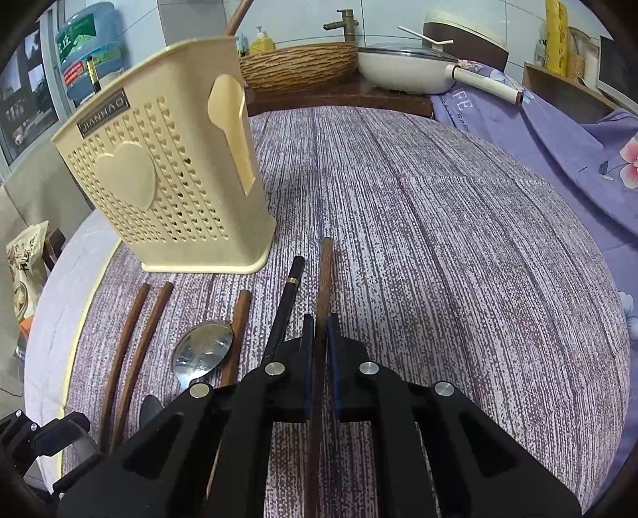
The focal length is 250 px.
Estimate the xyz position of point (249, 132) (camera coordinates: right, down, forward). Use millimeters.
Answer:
(-46, -84, 145)

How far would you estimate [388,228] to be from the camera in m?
0.191

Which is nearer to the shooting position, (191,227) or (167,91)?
(167,91)

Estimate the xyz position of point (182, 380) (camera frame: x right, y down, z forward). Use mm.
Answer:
(-86, 78, 122)

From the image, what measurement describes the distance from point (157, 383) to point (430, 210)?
0.255m

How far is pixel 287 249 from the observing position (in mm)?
188

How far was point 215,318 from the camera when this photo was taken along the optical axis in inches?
6.08

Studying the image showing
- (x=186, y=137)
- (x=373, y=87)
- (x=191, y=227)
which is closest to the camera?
(x=186, y=137)

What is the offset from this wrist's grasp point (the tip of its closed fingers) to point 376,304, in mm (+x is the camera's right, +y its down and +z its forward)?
(35, -7, 19)

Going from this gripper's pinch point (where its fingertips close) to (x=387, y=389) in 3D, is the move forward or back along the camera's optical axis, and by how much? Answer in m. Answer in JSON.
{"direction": "back", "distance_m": 0.062}

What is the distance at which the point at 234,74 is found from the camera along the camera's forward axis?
0.350 feet

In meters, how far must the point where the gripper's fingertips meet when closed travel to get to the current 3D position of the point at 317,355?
0.017

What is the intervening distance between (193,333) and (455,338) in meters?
0.165

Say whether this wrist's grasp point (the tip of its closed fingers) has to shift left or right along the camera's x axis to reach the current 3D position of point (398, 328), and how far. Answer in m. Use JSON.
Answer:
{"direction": "right", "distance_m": 0.046}

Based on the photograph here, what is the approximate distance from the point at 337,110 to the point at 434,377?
0.453m

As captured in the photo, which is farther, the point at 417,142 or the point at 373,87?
the point at 373,87

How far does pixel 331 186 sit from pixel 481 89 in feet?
1.641

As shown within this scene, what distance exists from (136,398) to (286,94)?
72.0 cm

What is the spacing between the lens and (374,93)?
1.665 ft

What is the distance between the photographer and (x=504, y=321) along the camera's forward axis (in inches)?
4.89

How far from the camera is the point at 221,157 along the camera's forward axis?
0.372 feet

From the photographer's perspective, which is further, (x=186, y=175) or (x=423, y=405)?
(x=186, y=175)

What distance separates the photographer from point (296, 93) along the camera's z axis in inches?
22.10

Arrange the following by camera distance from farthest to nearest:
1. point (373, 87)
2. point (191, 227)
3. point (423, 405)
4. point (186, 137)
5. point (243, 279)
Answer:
point (373, 87)
point (243, 279)
point (191, 227)
point (186, 137)
point (423, 405)

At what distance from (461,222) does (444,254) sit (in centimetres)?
4.5

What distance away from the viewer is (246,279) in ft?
0.568

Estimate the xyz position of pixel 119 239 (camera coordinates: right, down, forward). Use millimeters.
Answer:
(-250, -22, 233)
